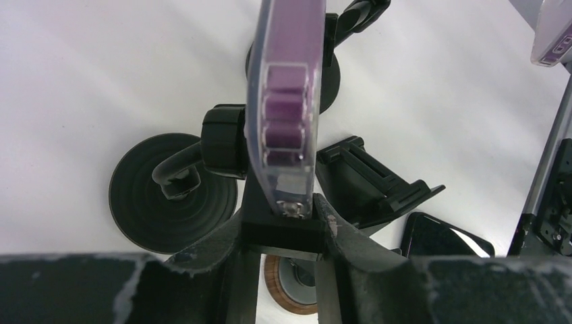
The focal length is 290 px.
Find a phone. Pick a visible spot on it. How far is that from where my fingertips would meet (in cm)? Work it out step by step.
Where the fingertips would meet: at (286, 199), depth: about 14.9 cm
Phone: at (287, 81), depth: about 6.7 cm
Forward = object depth - fingertip depth = 6.7 - 14.9 = -8.2 cm
Right of the fingertips: about 0.1 cm
Down from the fingertips: about -3.7 cm
Straight-line distance = sqrt(forward^2 + right^2 + down^2) = sqrt((-8.2)^2 + 0.1^2 + (-3.7)^2) = 9.0 cm
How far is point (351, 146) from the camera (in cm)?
32.1
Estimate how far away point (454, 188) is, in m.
0.403
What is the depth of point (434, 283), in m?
0.033
